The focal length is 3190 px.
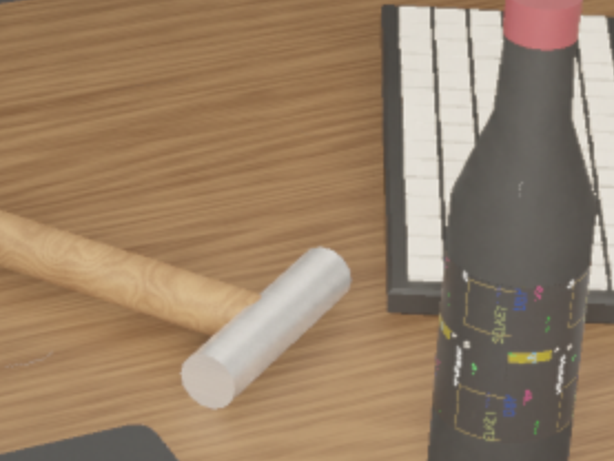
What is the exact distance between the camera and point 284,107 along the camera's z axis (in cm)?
164.9

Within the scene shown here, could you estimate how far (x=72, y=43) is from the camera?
1.699m

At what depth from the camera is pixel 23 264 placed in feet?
4.842

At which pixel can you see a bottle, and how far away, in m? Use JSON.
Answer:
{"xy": [515, 278], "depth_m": 1.277}

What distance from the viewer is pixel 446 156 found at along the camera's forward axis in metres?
1.577
